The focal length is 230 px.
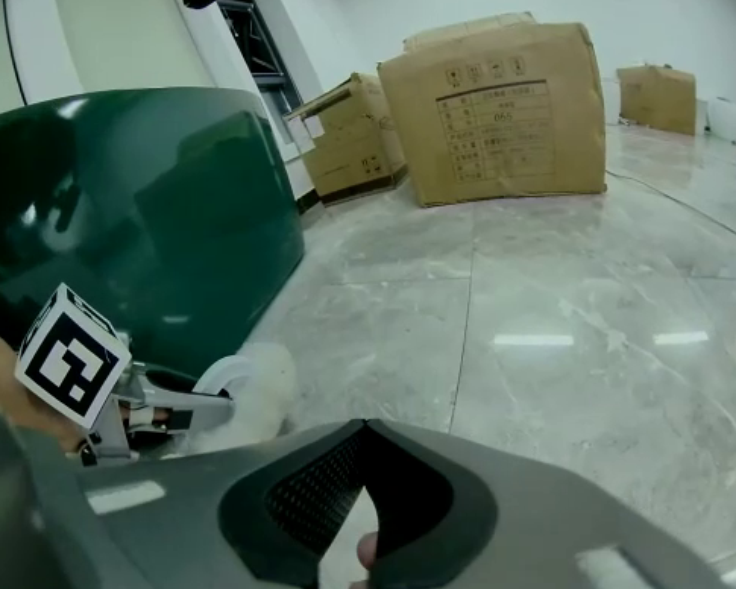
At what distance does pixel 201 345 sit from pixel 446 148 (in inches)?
29.34

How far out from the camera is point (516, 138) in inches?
18.05

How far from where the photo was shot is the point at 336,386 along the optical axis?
31.0 cm

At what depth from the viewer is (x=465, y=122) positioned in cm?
48.7

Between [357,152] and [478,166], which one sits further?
[357,152]

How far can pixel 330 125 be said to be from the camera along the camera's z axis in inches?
36.17

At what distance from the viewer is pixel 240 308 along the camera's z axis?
1.573 feet

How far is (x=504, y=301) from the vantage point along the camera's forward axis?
1.036 feet

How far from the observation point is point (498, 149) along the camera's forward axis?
0.497 m

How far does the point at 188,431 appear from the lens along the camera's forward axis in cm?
15.2

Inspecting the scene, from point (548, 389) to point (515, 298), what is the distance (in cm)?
15.1

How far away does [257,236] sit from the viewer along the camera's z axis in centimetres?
53.3

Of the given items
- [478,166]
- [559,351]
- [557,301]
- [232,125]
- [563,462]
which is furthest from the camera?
[478,166]

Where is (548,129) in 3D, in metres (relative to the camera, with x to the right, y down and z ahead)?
(0.432, -0.408, 0.407)

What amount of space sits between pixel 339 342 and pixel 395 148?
1.033 metres

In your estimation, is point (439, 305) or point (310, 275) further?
point (310, 275)

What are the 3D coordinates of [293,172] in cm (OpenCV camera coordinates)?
(-46.0, -76.6, 131.9)

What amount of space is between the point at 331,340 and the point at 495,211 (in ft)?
1.685

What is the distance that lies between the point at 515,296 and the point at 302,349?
1.197ft

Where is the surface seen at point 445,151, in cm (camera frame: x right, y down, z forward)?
(20.9, -39.4, 56.0)

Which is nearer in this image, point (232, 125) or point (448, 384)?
point (448, 384)

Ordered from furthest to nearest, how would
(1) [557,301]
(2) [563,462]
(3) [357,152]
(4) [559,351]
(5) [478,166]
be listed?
(3) [357,152] > (5) [478,166] > (1) [557,301] > (4) [559,351] > (2) [563,462]

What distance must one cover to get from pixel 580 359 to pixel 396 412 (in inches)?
9.07
